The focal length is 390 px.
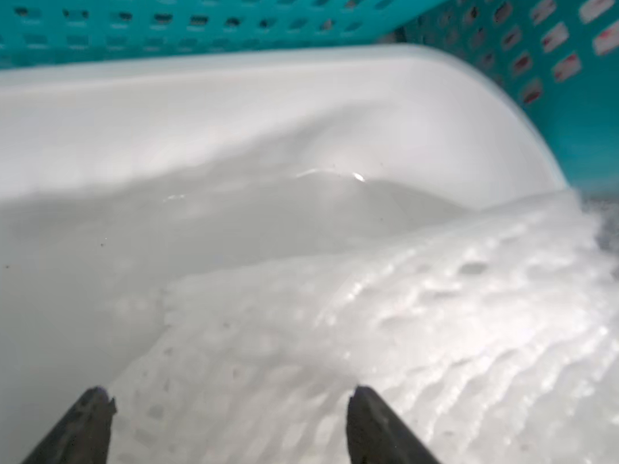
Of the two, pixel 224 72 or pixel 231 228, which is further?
pixel 231 228

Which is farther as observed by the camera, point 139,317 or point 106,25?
point 139,317

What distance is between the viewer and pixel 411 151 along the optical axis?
0.515 feet

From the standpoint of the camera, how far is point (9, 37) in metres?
0.081

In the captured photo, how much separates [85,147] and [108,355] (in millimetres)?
64

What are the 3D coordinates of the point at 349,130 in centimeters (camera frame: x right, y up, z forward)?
(1.4, 3.7, 14.8)

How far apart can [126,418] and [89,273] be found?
0.045 metres

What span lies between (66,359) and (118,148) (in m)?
0.065

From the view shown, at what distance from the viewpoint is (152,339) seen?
12.8cm

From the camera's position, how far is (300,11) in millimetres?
103

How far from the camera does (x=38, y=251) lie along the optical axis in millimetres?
114

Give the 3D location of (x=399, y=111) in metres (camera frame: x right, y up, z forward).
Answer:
(0.031, 0.042, 0.145)

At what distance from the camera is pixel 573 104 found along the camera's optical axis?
5.38 inches

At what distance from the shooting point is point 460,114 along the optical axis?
5.69 inches

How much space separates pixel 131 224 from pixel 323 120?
0.254ft

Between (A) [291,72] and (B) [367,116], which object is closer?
(A) [291,72]

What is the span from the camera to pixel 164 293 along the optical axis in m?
0.132

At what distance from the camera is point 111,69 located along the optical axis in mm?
84

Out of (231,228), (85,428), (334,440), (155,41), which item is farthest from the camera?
(231,228)

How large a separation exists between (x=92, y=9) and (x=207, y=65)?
0.031 metres

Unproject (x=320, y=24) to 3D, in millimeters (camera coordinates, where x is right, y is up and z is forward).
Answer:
(3, 58, 114)

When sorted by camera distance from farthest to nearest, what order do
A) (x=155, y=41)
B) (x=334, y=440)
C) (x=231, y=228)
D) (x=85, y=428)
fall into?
1. (x=231, y=228)
2. (x=334, y=440)
3. (x=155, y=41)
4. (x=85, y=428)

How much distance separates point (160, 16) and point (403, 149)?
0.101 m
